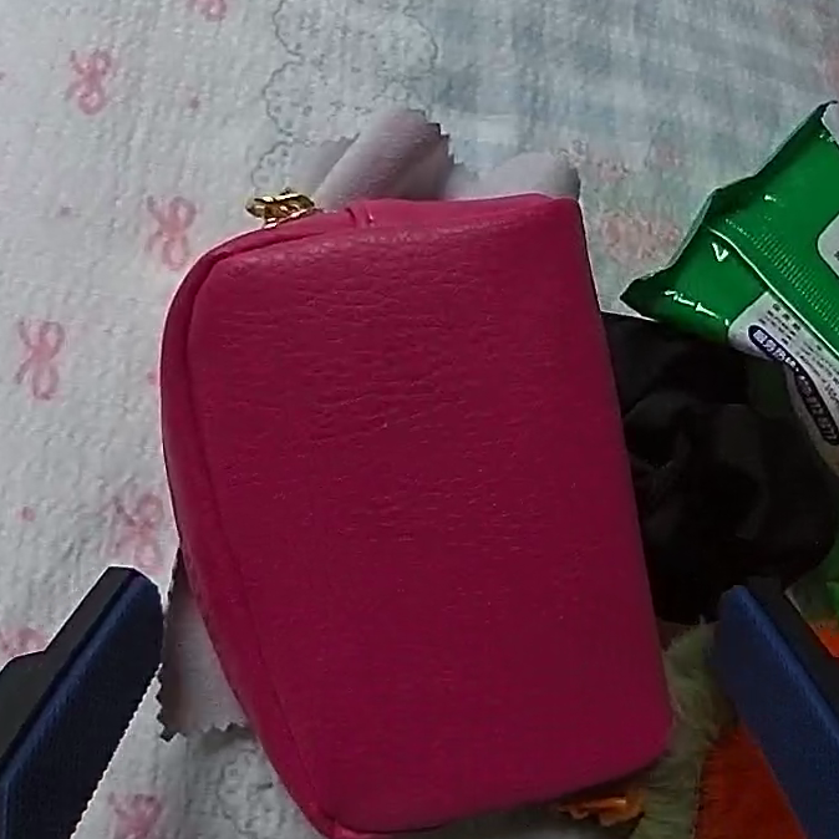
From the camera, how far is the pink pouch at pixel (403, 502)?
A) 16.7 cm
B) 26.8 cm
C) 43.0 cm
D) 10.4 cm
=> D) 10.4 cm
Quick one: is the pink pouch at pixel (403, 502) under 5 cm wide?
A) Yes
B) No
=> B) No
